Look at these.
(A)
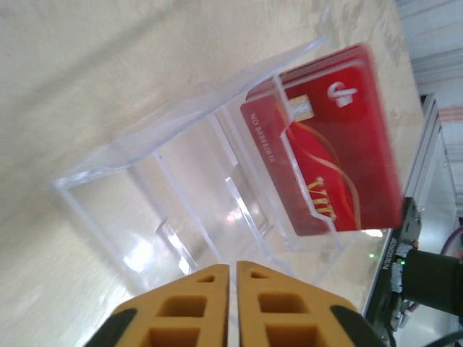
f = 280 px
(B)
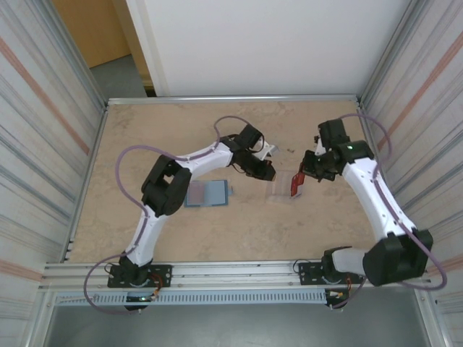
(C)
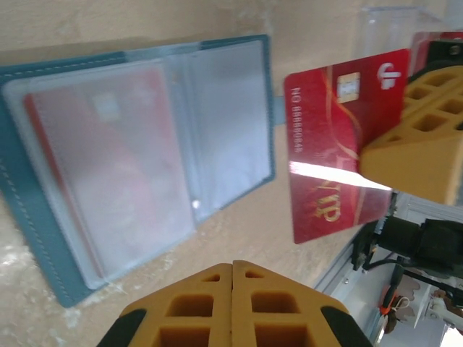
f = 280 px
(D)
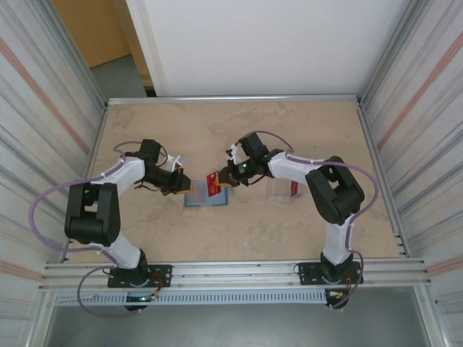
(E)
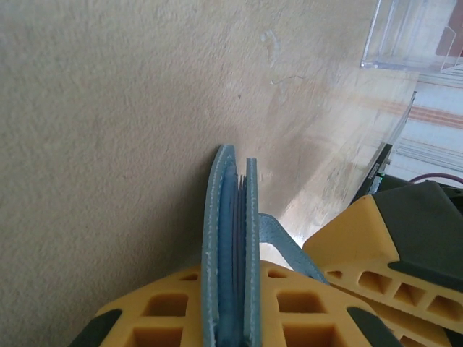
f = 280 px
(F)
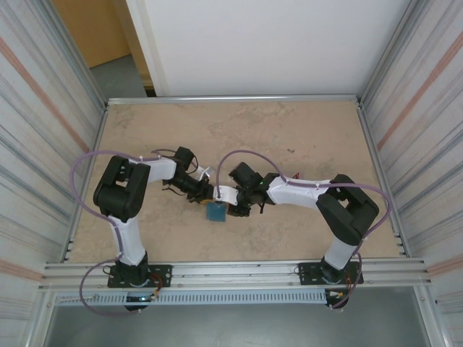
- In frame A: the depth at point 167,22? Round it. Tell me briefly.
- Point 167,22 sits 14 cm from the camera.
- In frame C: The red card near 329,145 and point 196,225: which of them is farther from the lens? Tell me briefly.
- Comparing the red card near 329,145 with point 196,225, the object at greater depth is point 196,225.
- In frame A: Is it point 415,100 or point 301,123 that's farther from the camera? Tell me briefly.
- Checking point 415,100 against point 301,123, the farther from the camera turns out to be point 415,100.
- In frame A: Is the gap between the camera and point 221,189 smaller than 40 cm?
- Yes
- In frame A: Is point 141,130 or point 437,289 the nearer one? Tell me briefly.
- Comparing point 141,130 with point 437,289, the nearer to the camera is point 141,130.
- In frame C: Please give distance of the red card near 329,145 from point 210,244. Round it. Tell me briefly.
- The direct distance between the red card near 329,145 and point 210,244 works out to 11 cm.
